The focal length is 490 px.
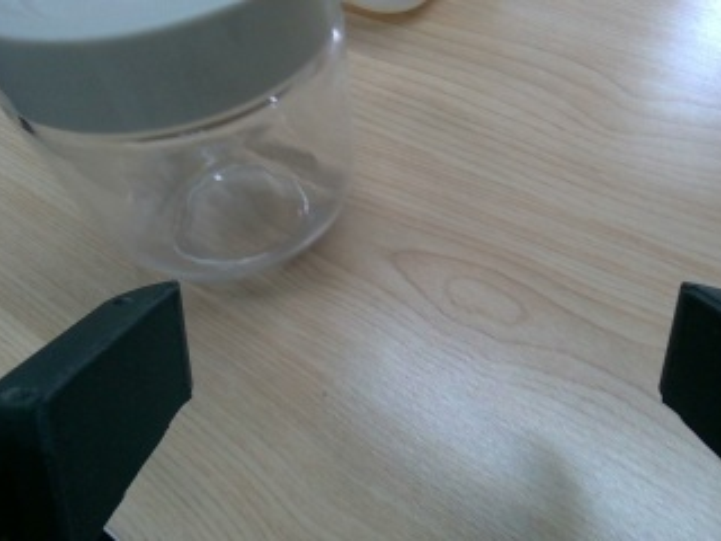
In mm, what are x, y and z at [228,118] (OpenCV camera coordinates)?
(-26, -30, 97)

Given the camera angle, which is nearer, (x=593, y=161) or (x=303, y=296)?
(x=303, y=296)

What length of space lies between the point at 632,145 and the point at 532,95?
1.73 inches

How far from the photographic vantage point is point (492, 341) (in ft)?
0.460

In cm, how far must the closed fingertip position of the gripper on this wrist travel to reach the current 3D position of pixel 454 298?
4.0

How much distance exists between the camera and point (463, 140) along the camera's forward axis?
0.186 metres

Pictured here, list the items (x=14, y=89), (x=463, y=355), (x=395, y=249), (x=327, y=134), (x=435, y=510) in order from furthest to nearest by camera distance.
(x=327, y=134) > (x=395, y=249) > (x=463, y=355) > (x=435, y=510) > (x=14, y=89)

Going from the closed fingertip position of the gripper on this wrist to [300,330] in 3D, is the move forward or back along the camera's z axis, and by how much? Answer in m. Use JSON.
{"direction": "forward", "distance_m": 0.034}

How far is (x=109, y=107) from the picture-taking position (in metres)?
0.089

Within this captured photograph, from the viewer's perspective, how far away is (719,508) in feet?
0.370

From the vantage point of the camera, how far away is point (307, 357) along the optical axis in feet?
0.464

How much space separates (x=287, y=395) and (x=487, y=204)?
0.092 meters

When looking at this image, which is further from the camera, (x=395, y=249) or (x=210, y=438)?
(x=395, y=249)

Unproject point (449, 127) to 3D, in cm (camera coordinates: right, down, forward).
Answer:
(3.5, -5.6, 19.1)

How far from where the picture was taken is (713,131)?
18.2 cm

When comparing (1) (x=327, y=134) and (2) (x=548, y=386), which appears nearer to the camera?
(2) (x=548, y=386)

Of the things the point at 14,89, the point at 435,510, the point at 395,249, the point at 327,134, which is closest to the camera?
the point at 14,89

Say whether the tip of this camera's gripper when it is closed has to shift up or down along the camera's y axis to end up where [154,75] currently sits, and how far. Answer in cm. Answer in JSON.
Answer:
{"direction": "up", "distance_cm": 4.0}

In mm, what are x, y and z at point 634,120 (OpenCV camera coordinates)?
(108, -59, 188)

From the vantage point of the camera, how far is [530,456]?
0.400 feet

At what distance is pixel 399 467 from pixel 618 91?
174 millimetres

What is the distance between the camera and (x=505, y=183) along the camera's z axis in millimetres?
173

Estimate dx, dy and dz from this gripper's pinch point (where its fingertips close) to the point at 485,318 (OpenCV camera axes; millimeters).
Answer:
(24, 8, 32)

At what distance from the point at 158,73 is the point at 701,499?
0.150 metres

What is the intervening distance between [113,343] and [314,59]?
0.070 meters

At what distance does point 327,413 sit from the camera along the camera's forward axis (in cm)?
13.2

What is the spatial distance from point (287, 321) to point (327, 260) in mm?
24
